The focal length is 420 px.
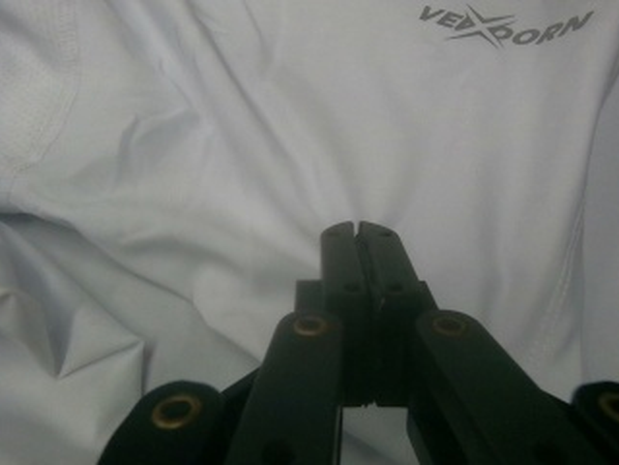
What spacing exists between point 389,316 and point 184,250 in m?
0.07

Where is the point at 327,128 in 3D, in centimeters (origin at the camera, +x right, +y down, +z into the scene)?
(0.6, -3.6, 14.6)

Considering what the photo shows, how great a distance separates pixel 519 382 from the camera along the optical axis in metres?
0.06

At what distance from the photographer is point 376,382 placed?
0.08 metres

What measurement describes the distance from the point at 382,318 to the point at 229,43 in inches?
5.26

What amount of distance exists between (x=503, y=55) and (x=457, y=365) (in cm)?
14.4

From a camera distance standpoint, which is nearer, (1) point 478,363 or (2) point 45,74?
(1) point 478,363

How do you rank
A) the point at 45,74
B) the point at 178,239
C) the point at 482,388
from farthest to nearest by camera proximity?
the point at 45,74
the point at 178,239
the point at 482,388

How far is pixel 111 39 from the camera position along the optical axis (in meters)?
0.16

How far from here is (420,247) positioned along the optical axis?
12.6cm

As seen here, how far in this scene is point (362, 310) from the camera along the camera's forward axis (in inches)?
3.14

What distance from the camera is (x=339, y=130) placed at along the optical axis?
5.74 inches

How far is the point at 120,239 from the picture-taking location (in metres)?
0.13

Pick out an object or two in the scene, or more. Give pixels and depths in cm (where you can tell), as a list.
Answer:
- grey logo (507, 26): 16.5 cm
- white cloth (198, 146)

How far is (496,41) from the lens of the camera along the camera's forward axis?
0.536 ft

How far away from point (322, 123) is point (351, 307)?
8.6cm

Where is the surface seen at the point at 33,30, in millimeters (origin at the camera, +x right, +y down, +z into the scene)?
(-106, -78, 161)

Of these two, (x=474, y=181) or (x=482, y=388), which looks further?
(x=474, y=181)
